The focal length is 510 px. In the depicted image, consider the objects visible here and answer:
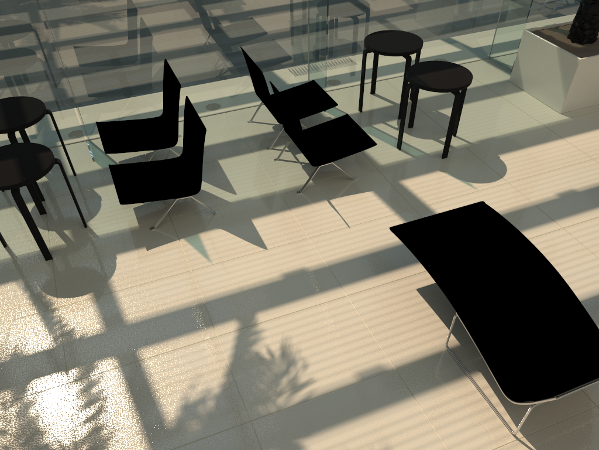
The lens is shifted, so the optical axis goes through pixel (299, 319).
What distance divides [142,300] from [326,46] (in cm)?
374

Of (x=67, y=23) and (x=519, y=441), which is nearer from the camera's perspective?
(x=519, y=441)

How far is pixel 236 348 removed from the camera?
3.93m

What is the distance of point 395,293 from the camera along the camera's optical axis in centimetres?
430

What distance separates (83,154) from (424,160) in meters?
3.86

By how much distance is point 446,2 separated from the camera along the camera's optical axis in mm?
6540

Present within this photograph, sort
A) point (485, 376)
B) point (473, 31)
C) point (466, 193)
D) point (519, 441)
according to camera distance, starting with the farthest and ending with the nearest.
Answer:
point (473, 31) > point (466, 193) > point (485, 376) > point (519, 441)

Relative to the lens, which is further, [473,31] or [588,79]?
[473,31]

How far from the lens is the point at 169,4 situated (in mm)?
5377

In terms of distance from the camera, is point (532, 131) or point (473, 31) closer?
point (532, 131)

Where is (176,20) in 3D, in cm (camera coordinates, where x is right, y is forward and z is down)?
(-133, 550, -323)

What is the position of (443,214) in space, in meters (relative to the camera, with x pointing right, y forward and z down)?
(1.21, 4.29, -0.89)

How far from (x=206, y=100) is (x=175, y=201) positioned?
5.94 feet

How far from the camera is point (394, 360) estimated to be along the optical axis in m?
3.84

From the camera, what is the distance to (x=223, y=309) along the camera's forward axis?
4.21 m

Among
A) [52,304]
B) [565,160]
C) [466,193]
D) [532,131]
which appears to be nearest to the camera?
[52,304]

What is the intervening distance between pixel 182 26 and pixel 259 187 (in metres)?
2.02

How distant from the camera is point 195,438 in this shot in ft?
11.3

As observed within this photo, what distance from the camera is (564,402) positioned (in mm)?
3582

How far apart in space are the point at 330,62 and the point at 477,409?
4974 mm

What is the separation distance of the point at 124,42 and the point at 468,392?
5.00 meters

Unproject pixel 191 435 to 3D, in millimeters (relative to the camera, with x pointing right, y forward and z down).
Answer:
(-731, 3452, 777)

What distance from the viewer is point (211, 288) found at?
437 centimetres
